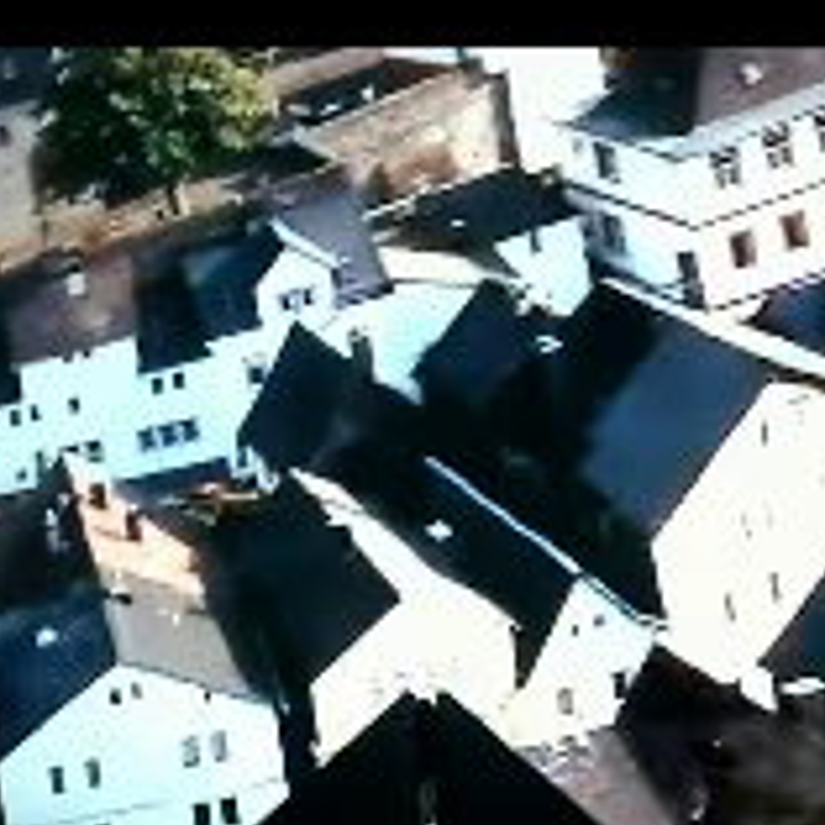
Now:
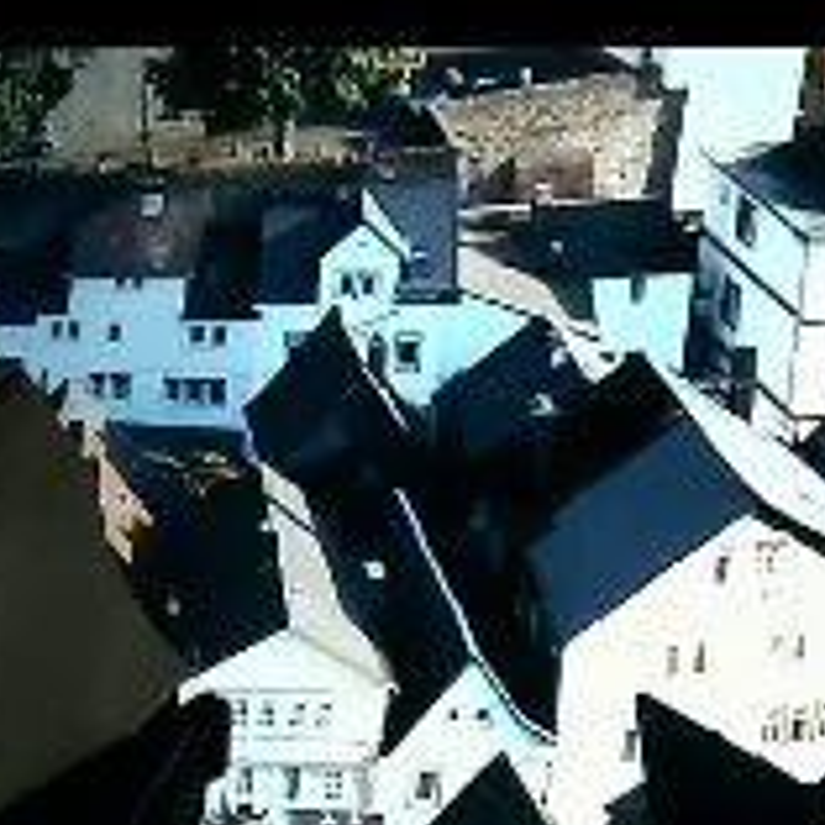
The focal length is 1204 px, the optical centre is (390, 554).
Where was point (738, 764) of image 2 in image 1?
on the gripper
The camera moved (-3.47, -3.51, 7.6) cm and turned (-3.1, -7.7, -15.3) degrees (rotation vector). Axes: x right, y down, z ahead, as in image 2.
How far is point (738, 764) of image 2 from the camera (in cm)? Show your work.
Same point in image 1: it moves with the camera, so can't triangulate
Depth ~ 14.0 cm
